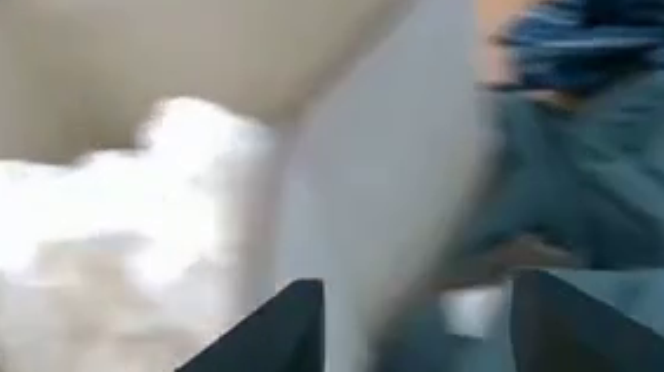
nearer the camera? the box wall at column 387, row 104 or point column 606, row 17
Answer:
box wall at column 387, row 104
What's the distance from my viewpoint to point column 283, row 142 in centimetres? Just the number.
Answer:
27.1
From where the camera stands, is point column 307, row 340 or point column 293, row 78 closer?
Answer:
point column 307, row 340
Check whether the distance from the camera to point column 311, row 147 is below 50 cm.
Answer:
Yes.
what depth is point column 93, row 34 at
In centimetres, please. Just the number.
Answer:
43.6
